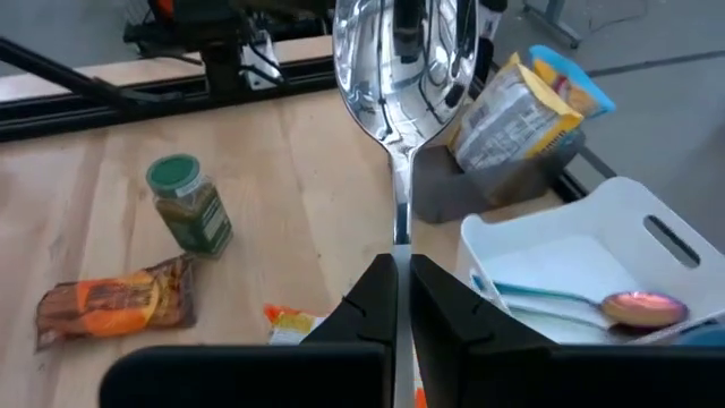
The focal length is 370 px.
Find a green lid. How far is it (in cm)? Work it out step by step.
Position in the image: (172, 173)
Edge pixels: (146, 176), (197, 176)
Apparent span = 197 - 146 = 51 px
True span: about 4.3 cm
Depth = focal length * true span / apparent span = 370 * 4.3 / 51 = 31.2 cm
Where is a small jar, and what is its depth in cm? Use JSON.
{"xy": [187, 202], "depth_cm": 31.2}
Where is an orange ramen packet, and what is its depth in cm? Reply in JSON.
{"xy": [117, 306], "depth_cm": 31.9}
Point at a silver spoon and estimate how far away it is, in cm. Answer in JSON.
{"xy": [403, 40], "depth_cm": 10.8}
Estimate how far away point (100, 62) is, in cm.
211.7
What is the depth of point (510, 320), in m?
0.065
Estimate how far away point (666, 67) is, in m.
2.349
